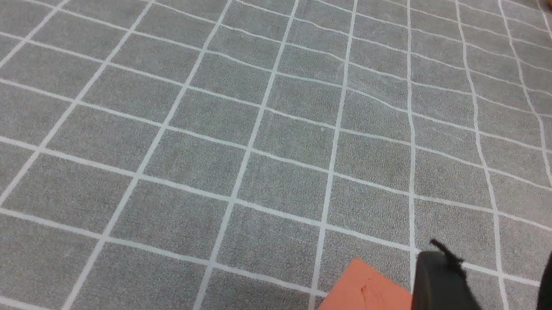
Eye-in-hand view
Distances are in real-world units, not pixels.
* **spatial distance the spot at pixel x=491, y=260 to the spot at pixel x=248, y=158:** 6 inches
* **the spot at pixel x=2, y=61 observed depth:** 12 inches
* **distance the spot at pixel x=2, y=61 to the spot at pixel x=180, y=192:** 5 inches
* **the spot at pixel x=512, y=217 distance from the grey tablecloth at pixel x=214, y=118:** 7 inches
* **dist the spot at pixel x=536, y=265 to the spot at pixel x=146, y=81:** 10 inches
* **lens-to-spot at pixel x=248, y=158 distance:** 11 inches
